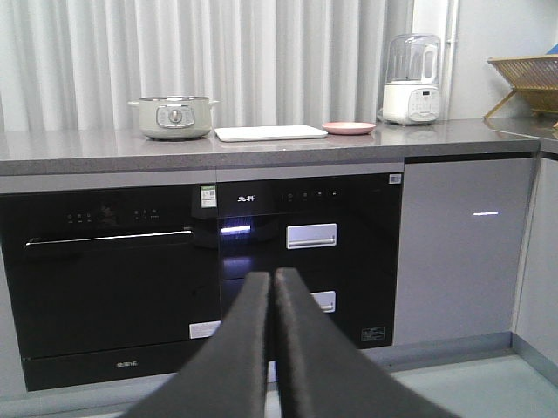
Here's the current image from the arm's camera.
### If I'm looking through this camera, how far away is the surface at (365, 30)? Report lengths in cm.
188.9

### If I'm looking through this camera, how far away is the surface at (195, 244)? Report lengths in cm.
128.6

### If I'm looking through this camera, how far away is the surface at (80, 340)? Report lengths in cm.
129.5

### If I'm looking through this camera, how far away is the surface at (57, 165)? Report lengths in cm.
115.8

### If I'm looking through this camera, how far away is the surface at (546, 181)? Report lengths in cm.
139.6

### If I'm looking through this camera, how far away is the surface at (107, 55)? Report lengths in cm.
170.7

